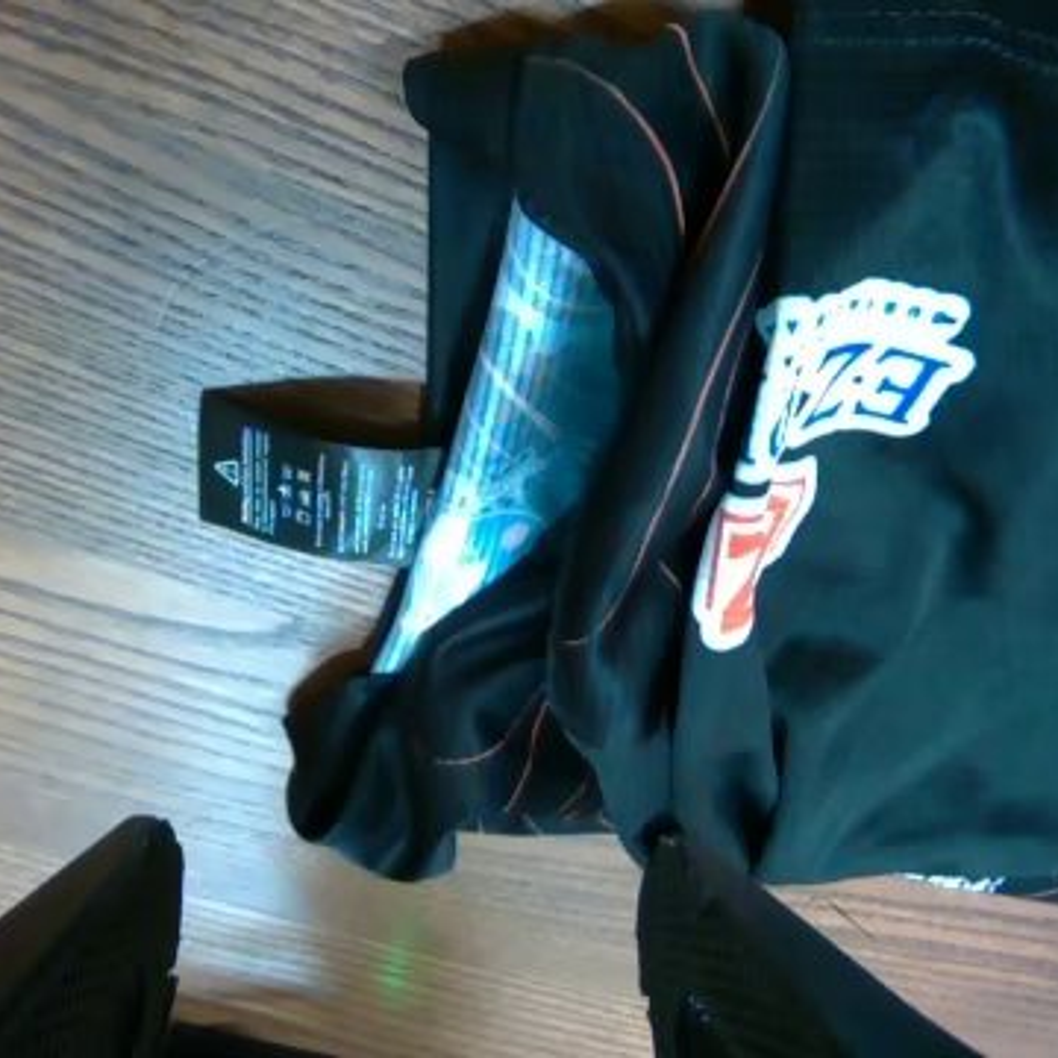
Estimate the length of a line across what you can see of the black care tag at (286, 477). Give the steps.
Physical span ≈ 4.4 cm
Edge pixels: (201, 455), (428, 516)
Apparent span = √((428 - 201)² + (516 - 455)²) = 235 px
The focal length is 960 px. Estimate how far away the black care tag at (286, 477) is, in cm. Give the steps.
Depth = focal length · physical span / apparent span = 960 · 4.4 / 235 = 18.0 cm
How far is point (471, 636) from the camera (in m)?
0.185
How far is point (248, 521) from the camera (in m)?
0.187
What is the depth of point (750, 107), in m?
0.115
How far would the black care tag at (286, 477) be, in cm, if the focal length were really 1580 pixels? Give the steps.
Depth = focal length · physical span / apparent span = 1580 · 4.4 / 235 = 29.6 cm
